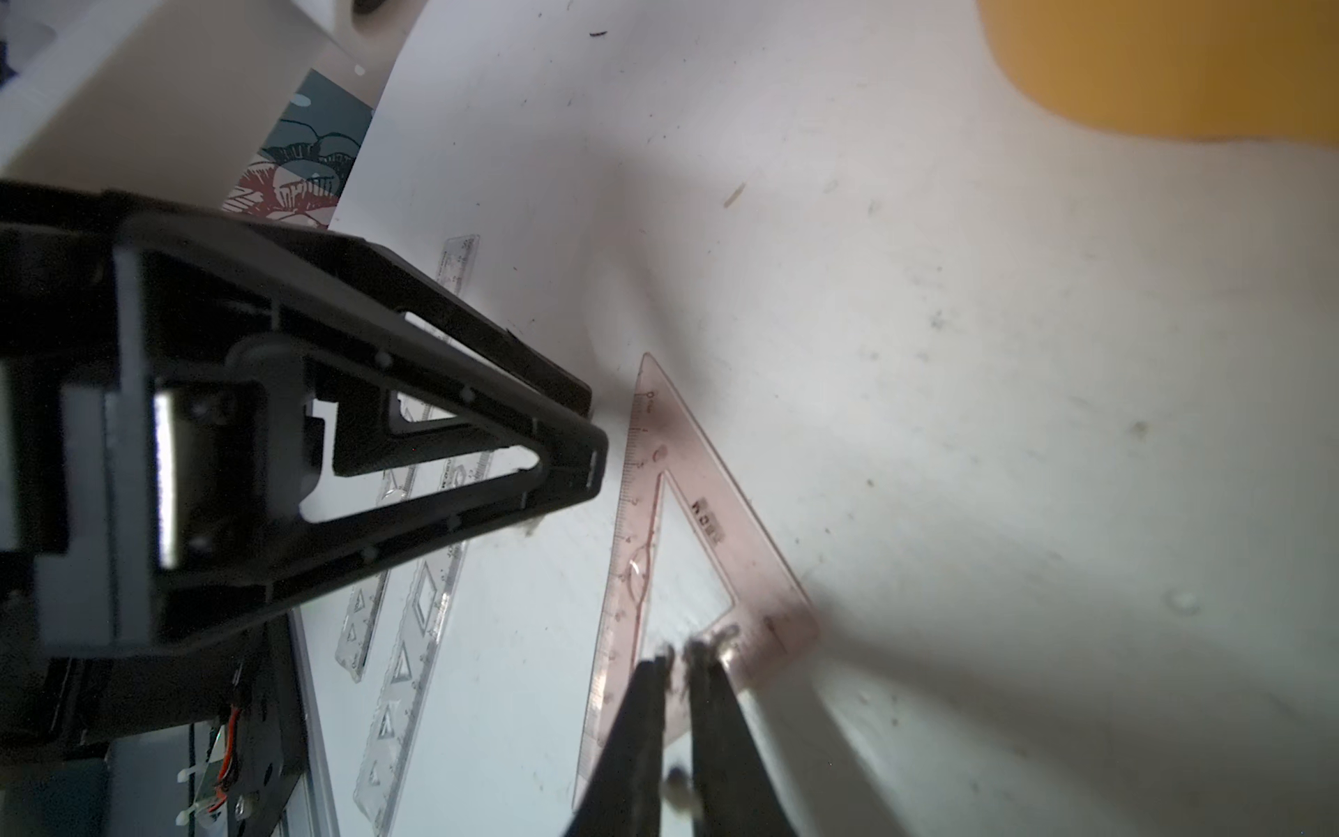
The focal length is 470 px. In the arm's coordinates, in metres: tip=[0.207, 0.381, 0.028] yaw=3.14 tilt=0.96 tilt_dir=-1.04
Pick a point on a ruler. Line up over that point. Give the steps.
Ruler: at (671, 463)
Where the gripper would land: (722, 668)
Offset right in the image ≈ -0.014 m
Offset up in the image ≈ 0.047 m
Image right, in the arm's axes = (cos(yaw), sin(yaw)) = (cos(3.14), sin(3.14)) = (-1.000, 0.002)
Image up, in the arm's axes = (-sin(yaw), cos(yaw)) = (-0.002, -1.000)
Move = offset right * image right + offset up * image up = -0.014 * (-1.000, 0.002) + 0.047 * (-0.002, -1.000) = (0.014, -0.047) m
Goal = tip + move = (0.207, 0.381) + (0.014, -0.047) = (0.221, 0.334) m
Length of the move = sqrt(0.014^2 + (-0.047)^2) = 0.049 m
Lined up to begin with (within 0.02 m)? 0.049 >= 0.02, so no
